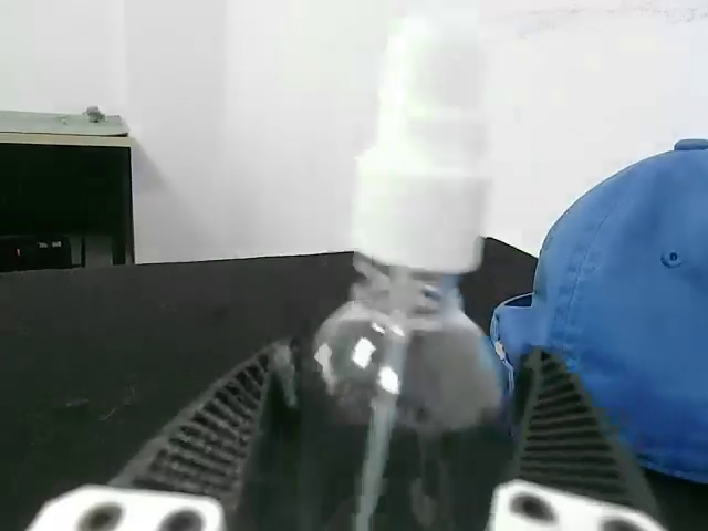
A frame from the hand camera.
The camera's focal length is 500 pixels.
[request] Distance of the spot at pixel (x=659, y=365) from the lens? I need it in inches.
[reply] 7
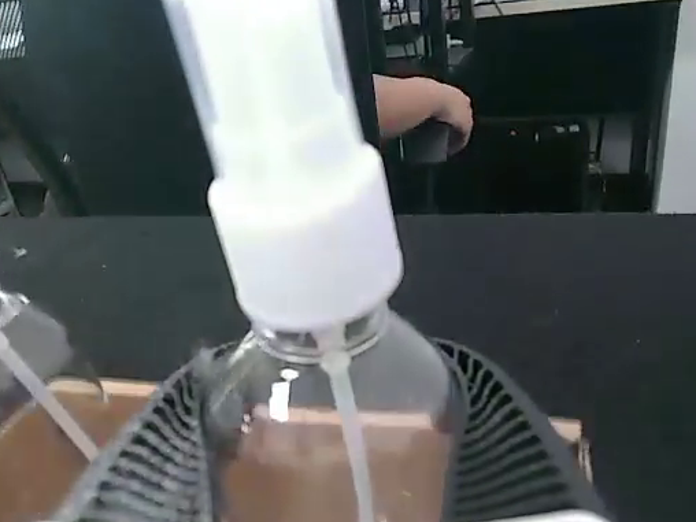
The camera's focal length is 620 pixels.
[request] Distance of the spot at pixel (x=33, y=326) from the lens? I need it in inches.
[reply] 6
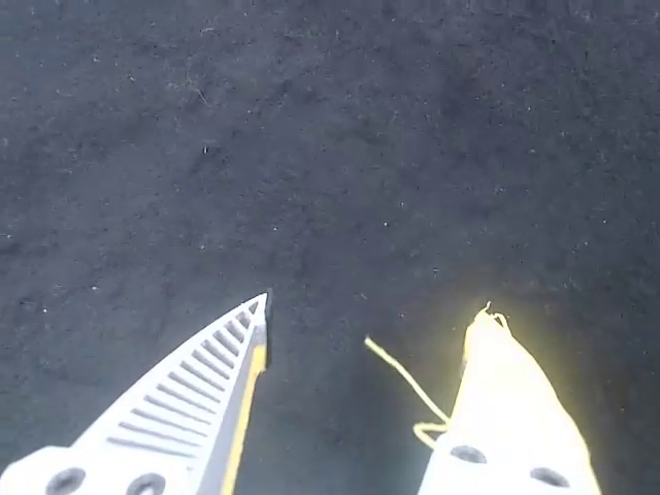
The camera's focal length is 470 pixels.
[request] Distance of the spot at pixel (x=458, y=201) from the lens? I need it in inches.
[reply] 8
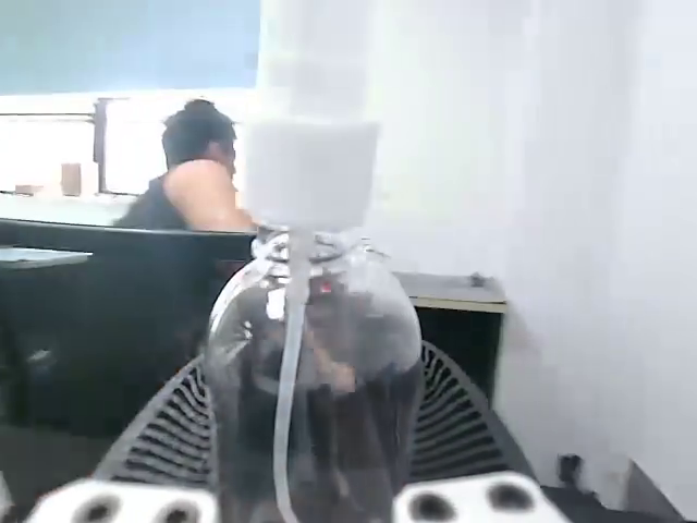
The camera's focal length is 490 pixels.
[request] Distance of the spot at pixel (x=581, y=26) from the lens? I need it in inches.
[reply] 67
